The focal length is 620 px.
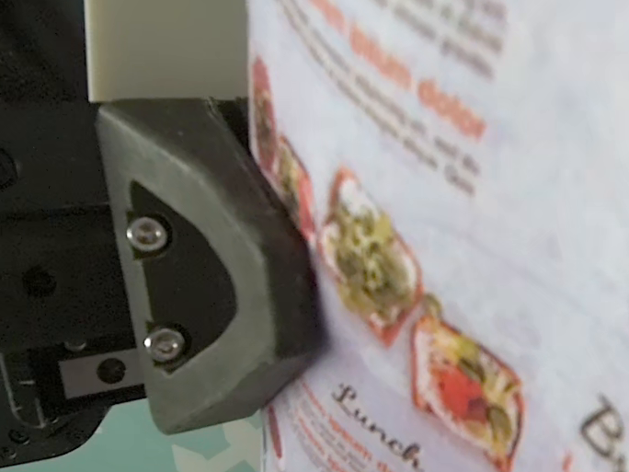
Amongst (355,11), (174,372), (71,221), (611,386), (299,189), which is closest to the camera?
(611,386)

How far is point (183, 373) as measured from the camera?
5.50 inches

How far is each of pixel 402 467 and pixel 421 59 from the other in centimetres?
6.0

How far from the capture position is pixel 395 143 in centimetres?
8.1

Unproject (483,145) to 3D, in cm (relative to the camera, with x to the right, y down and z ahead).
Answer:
(1.8, -0.9, 6.8)

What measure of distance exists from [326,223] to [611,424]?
54 mm

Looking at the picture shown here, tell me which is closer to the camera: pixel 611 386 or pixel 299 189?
pixel 611 386

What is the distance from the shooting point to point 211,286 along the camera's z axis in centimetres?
15.1

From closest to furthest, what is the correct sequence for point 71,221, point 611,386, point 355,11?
point 611,386, point 355,11, point 71,221

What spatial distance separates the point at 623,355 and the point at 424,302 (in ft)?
0.11

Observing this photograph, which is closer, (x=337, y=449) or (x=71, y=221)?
(x=337, y=449)

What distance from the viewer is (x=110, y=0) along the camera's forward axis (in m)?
0.17

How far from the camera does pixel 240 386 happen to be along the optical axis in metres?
0.12

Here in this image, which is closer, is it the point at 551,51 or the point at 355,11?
the point at 551,51

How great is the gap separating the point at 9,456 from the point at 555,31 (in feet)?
0.85

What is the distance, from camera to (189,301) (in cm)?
15.0

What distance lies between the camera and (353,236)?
3.70 inches

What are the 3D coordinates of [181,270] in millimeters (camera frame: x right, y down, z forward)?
(-26, 8, 150)

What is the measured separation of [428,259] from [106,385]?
0.382 ft

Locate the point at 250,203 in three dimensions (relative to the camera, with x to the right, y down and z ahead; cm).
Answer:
(-0.9, -0.4, 11.3)

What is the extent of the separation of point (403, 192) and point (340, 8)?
0.02 m

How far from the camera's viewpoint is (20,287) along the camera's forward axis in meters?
0.17

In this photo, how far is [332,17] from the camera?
0.09 metres
